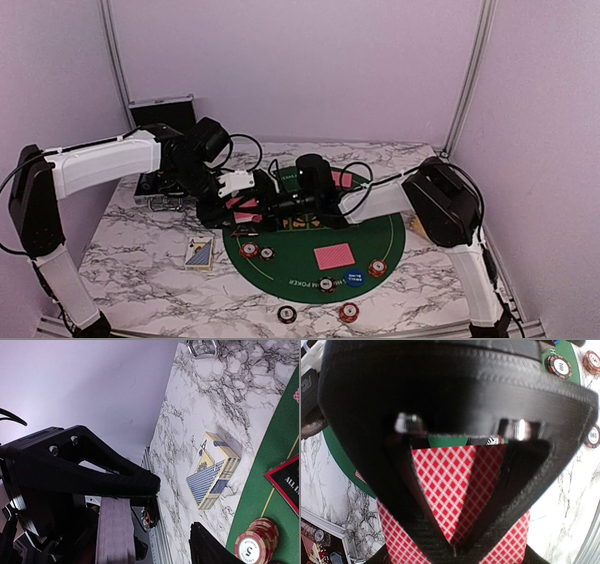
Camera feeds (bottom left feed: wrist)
Question: Which one is more distant from the lens: the surface at <82, 490> or the surface at <33, 536>?
Options: the surface at <82, 490> | the surface at <33, 536>
Answer: the surface at <33, 536>

Question: need distance the surface at <166, 536> to the surface at <88, 368>
Options: 0.527 metres | 0.297 metres
Answer: 0.527 metres

Question: From the camera, how far is the surface at <166, 536>?
Options: 0.341 metres | 0.225 metres
Answer: 0.341 metres

Question: What is the distance between the surface at <68, 402> and the surface at <33, 536>, measured point to point?
Options: 0.066 metres | 0.493 metres | 0.252 metres | 0.129 metres
Answer: 0.493 metres

Question: So how far away from us is the surface at <243, 404> in this picture?
Options: 0.166 metres | 0.277 metres
Answer: 0.166 metres

Question: Measure the straight-line distance from the surface at <243, 404> to the surface at <82, 490>.
Options: 0.095 metres | 0.135 metres | 0.067 metres | 0.192 metres
Answer: 0.192 metres

Question: The surface at <88, 368> closer than 1 metre to the lens?
Options: Yes | No
Answer: Yes

Question: How far is the surface at <196, 517> from where the picture was taken?
Options: 0.242 metres | 0.444 metres | 0.132 metres
Answer: 0.242 metres

